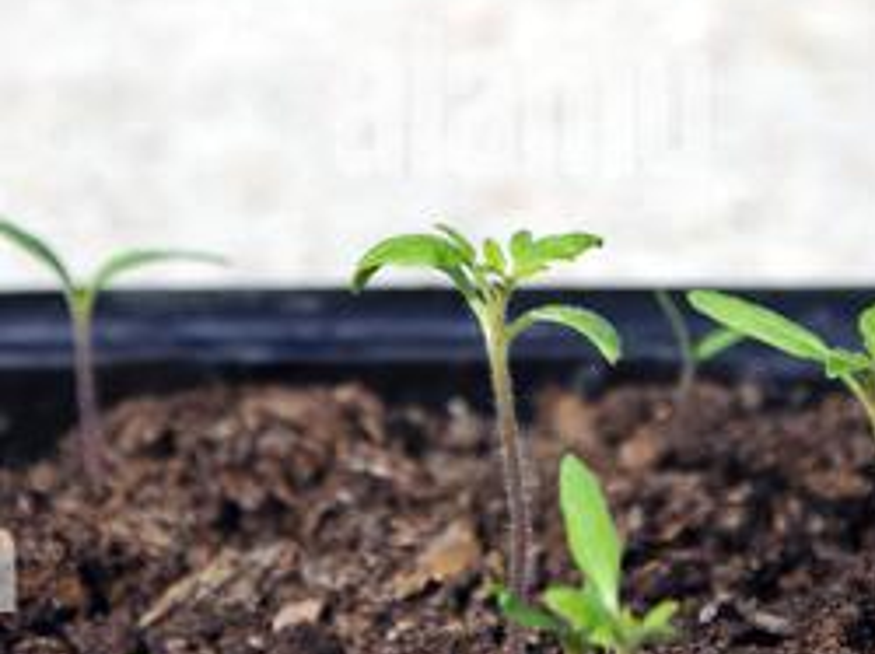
Question: depth check: the thin green stalk seen at (512, 477) vs point (243, 99), which is farther
Answer: Point (243, 99)

Question: Looking at this photo, what's the depth of the young sprout seen at (579, 645)? Answer in metres.
Answer: Approximately 0.512 m

Question: How far is the pair of seed leaves seen at (838, 361) to the thin green stalk seen at (512, 477)? Answer in metres.
Answer: Approximately 0.046 m

